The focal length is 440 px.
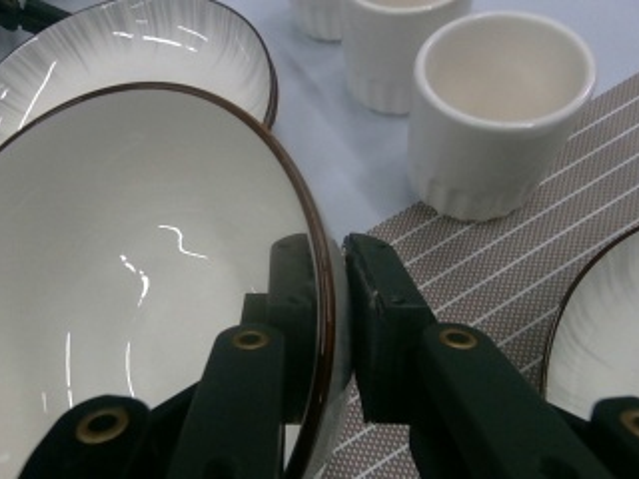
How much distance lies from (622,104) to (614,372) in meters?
0.145

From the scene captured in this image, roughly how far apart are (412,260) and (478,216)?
36mm

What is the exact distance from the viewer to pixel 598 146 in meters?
0.228

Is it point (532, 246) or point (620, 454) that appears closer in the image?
point (620, 454)

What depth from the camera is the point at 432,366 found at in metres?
0.067

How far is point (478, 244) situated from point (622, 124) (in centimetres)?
10.3

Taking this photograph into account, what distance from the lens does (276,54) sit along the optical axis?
28.2 centimetres

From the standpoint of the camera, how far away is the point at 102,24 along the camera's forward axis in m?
0.263

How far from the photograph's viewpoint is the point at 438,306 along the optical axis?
0.650 ft

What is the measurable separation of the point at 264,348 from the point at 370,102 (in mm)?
203

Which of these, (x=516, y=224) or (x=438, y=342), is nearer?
(x=438, y=342)

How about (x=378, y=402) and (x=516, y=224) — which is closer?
(x=378, y=402)

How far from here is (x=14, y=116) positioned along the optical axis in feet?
0.805

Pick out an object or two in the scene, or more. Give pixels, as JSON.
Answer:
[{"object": "white bowl", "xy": [94, 300]}]

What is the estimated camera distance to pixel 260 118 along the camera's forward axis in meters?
0.211

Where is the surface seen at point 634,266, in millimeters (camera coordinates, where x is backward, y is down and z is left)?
(-177, 10, -122)

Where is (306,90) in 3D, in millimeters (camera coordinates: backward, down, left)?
(-265, -91, 8)

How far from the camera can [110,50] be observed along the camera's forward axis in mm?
268
